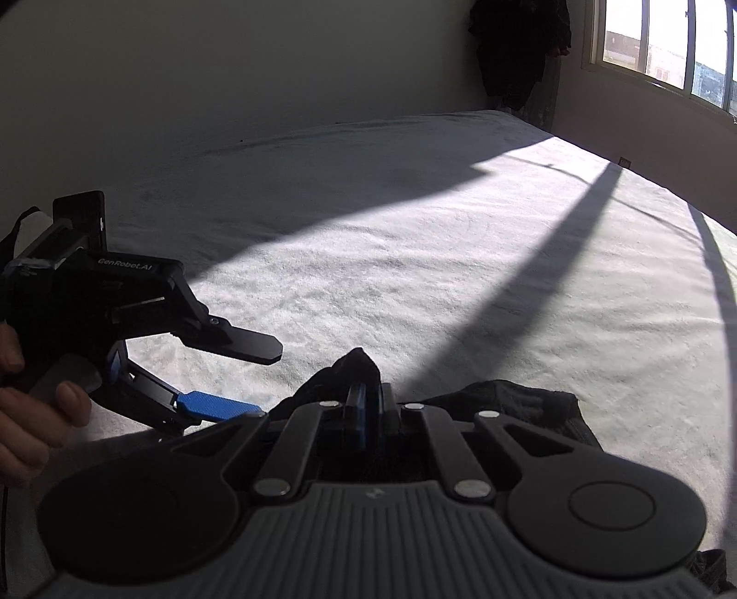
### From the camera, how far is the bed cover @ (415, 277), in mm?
374 mm

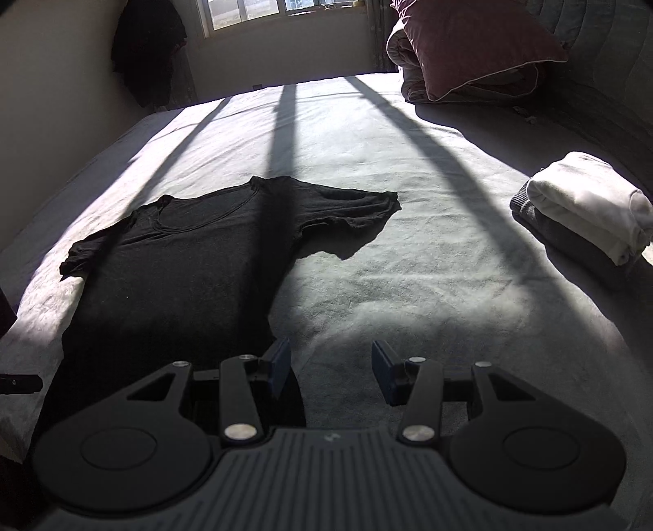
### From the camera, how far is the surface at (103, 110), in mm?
1593 mm

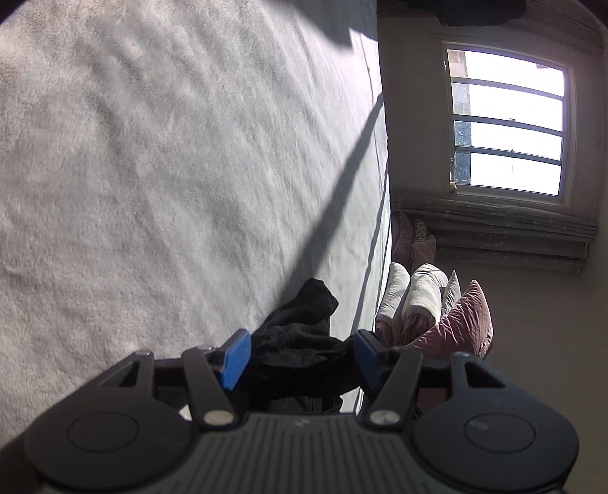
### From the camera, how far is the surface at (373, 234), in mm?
835 mm

